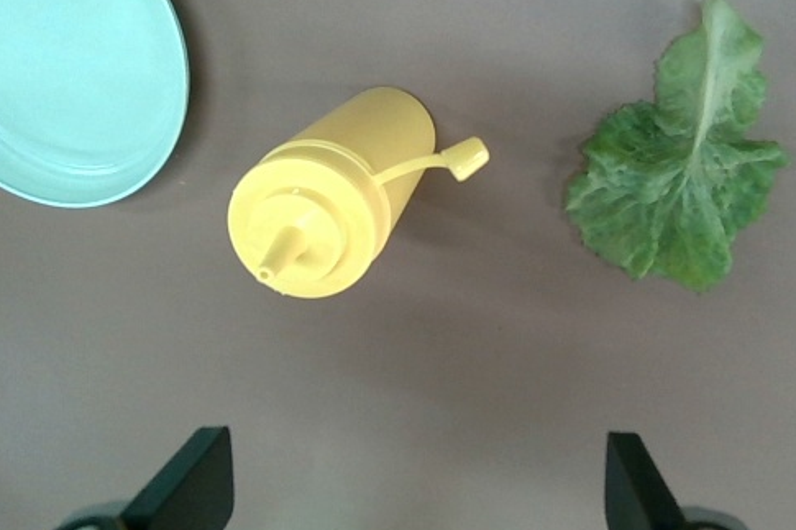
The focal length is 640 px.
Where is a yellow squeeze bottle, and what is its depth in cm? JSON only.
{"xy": [315, 212], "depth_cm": 24.3}
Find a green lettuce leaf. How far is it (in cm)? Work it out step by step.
Pixel: (672, 181)
Opposite edges: (610, 261), (764, 80)
Apparent size = √((764 − 610)² + (261 − 80)²) = 238 px
True size ≈ 13.9 cm
Distance = focal length × true size / apparent size = 640 × 13.9 / 238 = 37.4 cm
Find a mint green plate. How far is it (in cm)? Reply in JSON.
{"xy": [63, 69], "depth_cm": 41.4}
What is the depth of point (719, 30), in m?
0.332
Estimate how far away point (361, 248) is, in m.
0.255
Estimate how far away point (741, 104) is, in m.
0.357
